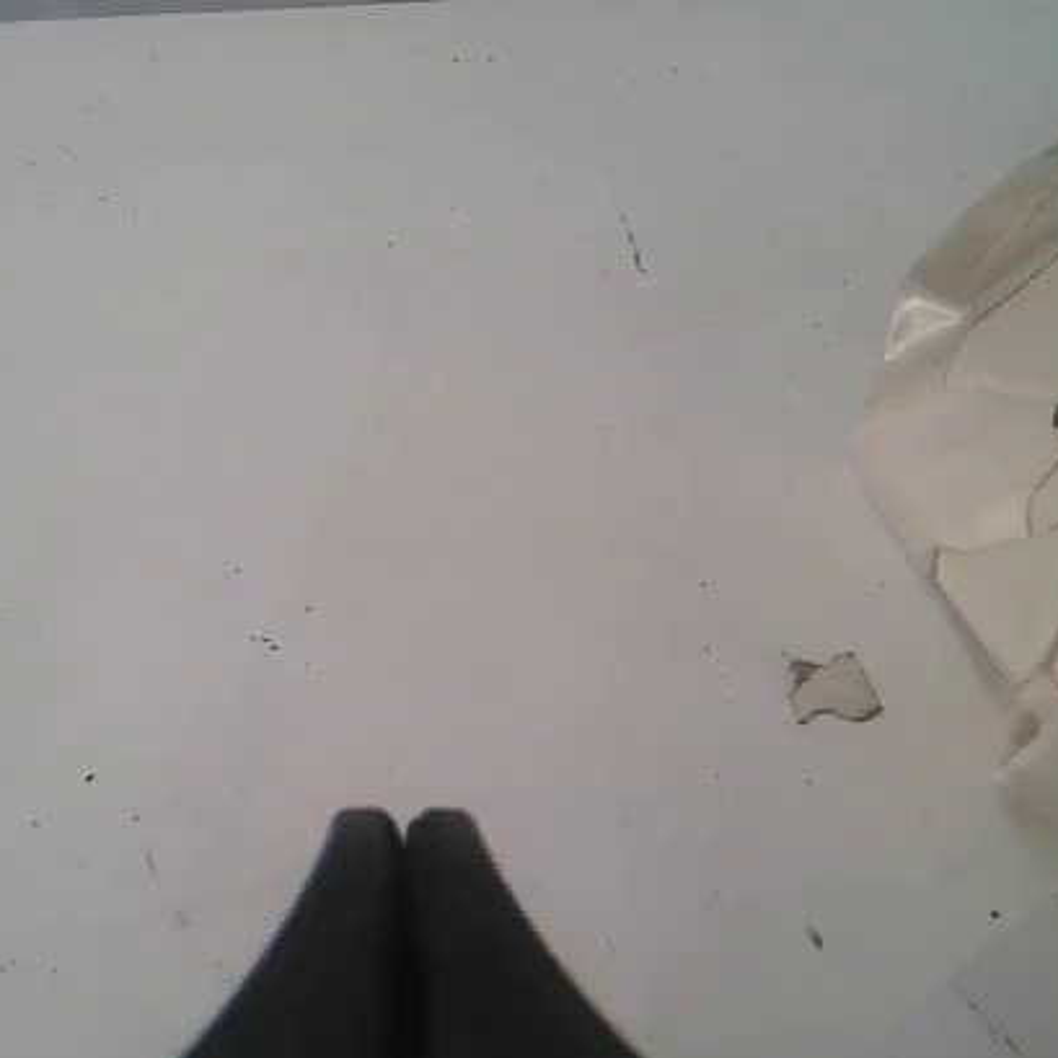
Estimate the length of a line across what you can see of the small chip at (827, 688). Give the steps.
Real span ≈ 2.0 cm
Endpoints: (787, 688), (875, 688)
Span in pixels = 875 - 787 = 88 px
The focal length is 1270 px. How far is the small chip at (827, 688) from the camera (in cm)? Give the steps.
Depth = focal length * real span / span in pixels = 1270 * 2.0 / 88 = 28.9 cm
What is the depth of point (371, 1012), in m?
0.083
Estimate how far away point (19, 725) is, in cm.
30.5
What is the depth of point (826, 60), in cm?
58.5
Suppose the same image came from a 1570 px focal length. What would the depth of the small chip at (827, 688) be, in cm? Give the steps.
Depth = focal length * real span / span in pixels = 1570 * 2.0 / 88 = 35.7 cm
